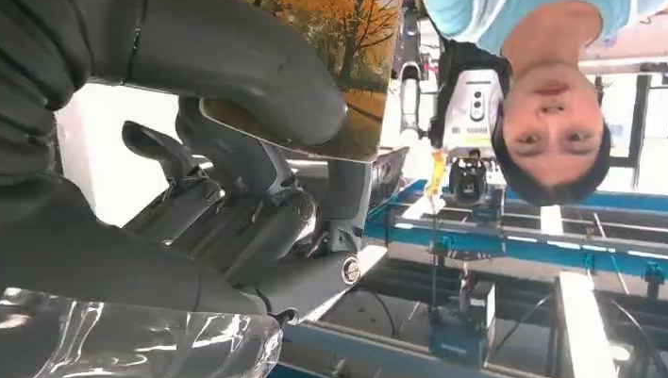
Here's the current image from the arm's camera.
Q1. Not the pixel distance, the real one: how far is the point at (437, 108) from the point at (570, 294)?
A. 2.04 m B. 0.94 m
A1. A

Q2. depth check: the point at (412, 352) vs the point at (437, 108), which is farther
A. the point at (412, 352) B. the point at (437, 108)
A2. A

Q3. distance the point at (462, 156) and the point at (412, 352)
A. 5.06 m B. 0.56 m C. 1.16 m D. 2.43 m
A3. C

